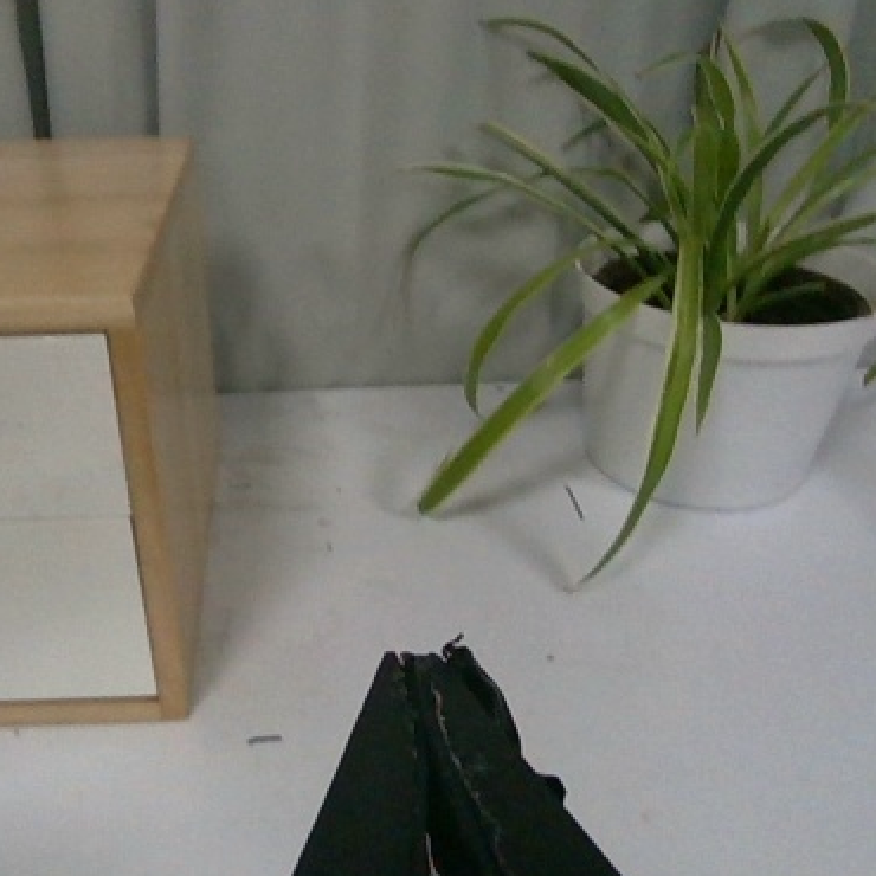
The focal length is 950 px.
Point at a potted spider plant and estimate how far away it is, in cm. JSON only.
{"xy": [737, 297], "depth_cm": 55.6}
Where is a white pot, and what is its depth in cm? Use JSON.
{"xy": [784, 377], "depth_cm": 50.5}
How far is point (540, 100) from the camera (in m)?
0.590
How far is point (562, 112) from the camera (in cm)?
59.3
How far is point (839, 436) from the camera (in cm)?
63.7
